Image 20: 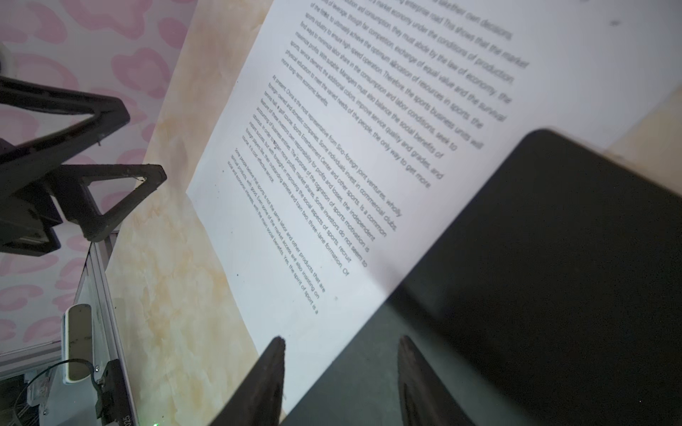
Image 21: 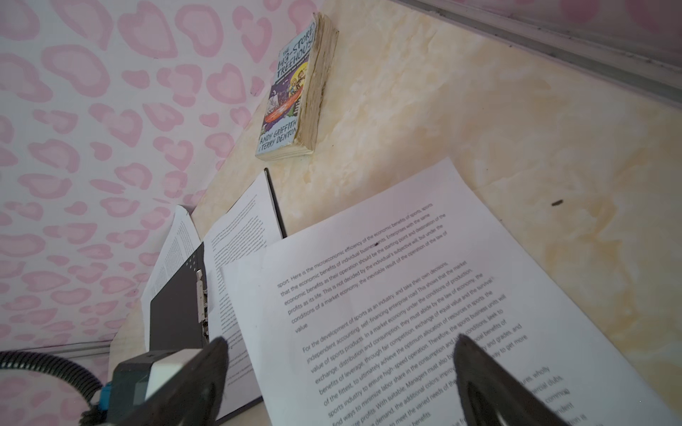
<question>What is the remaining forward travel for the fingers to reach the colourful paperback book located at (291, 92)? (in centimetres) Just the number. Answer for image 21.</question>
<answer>35.4</answer>
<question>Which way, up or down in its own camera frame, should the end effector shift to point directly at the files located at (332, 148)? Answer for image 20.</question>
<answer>up</answer>
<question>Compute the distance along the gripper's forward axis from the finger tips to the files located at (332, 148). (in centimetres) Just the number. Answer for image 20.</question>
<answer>8.7</answer>
